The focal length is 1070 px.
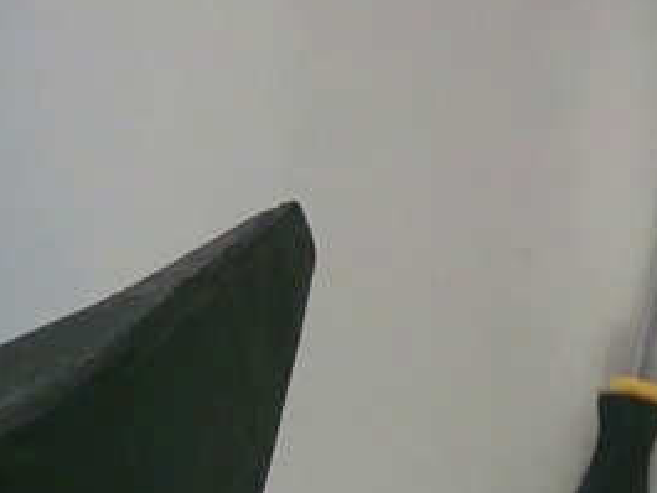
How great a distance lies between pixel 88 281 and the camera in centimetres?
38.2

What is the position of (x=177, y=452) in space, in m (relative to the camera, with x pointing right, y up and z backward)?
(-0.014, -0.020, -0.116)

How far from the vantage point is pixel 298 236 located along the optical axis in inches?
6.11

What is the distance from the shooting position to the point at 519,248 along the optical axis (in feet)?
1.106

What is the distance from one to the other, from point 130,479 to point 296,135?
27.4cm

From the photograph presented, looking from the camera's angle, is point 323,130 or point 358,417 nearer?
point 358,417

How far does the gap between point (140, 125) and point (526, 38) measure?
13.6 cm

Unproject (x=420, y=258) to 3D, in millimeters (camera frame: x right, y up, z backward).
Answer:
(30, -4, -347)

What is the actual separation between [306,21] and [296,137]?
45 millimetres

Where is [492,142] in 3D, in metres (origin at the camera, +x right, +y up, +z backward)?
(0.053, 0.034, -0.351)

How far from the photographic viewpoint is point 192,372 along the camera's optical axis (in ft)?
0.388

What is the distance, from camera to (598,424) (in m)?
0.313

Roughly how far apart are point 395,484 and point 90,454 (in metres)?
0.239

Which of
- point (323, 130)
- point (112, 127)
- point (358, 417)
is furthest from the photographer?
point (112, 127)

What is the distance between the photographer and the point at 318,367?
34.8 cm

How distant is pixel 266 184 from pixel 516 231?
86 mm

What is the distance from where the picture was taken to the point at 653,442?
0.967 feet

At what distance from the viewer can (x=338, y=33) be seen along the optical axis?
15.00 inches

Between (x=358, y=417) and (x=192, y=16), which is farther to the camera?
(x=192, y=16)

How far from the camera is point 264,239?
13.8cm

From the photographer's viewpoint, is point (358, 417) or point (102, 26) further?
point (102, 26)

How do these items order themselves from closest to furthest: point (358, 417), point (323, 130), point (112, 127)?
point (358, 417) → point (323, 130) → point (112, 127)
